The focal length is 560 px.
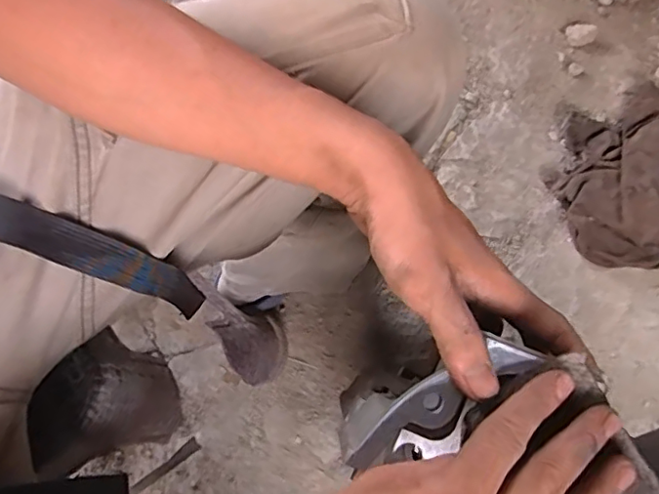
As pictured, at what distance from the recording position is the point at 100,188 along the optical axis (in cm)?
32.4

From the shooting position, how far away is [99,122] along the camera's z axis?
293 millimetres

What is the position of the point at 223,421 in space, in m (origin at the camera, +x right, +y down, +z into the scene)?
(-0.132, 0.216, 0.709)

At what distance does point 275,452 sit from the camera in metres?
0.70

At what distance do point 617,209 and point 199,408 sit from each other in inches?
23.40

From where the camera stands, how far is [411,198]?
0.869 feet

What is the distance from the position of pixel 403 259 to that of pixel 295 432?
1.670 ft

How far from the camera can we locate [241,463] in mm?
696

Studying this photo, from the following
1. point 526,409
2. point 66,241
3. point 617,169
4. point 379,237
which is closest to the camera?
point 526,409

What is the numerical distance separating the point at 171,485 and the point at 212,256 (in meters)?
0.43

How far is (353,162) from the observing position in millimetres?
273

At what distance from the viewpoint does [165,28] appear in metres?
0.27

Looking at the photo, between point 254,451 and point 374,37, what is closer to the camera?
point 374,37

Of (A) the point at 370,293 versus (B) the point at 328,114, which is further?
(A) the point at 370,293

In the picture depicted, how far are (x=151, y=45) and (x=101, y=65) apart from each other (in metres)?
0.03

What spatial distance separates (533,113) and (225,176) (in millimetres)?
628

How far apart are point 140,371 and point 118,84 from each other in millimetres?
300

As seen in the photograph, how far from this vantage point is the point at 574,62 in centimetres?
84.9

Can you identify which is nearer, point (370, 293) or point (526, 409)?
point (526, 409)

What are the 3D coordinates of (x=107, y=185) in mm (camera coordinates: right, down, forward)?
(-124, -34, 325)

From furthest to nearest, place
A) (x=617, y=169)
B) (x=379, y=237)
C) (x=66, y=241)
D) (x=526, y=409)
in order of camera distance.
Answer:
(x=617, y=169), (x=66, y=241), (x=379, y=237), (x=526, y=409)

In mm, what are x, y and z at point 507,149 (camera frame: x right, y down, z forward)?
(255, -139, 799)

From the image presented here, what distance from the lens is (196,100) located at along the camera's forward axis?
275mm
